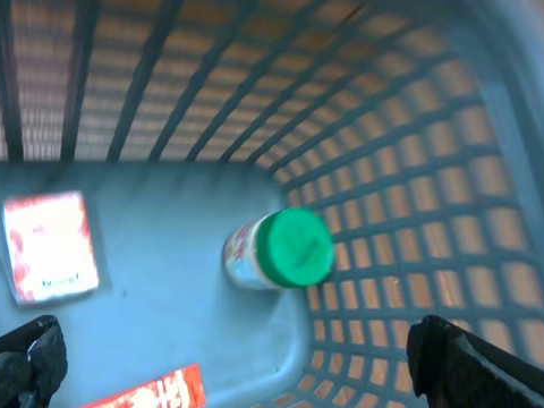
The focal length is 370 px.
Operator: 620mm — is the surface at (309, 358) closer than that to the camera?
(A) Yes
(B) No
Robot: (A)
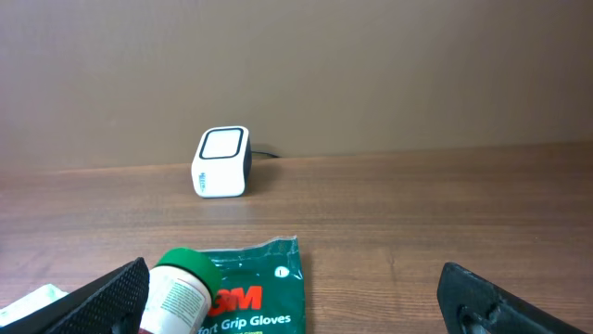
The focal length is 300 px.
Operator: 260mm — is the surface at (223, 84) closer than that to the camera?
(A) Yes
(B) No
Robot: (B)
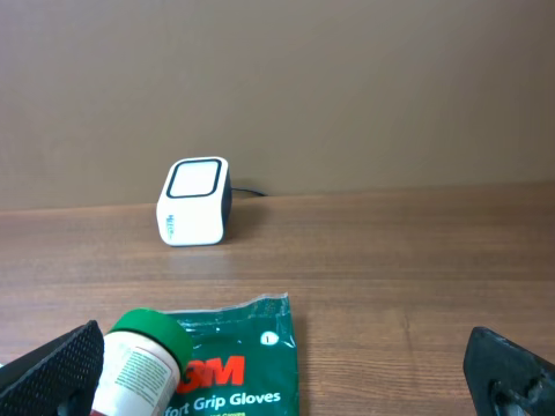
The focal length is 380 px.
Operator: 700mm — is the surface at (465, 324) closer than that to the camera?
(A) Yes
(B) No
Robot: (A)
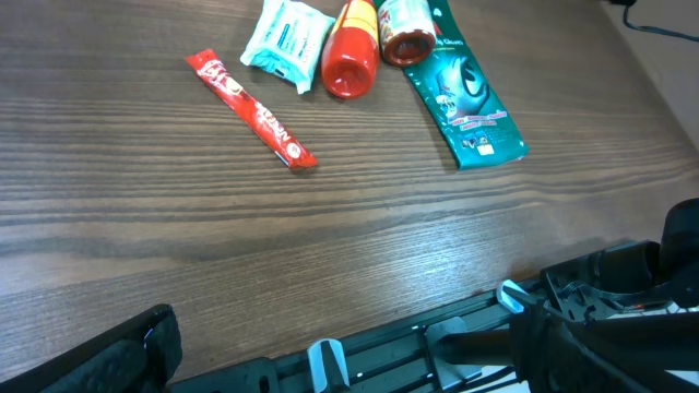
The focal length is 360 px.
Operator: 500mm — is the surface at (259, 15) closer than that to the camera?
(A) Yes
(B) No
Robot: (A)
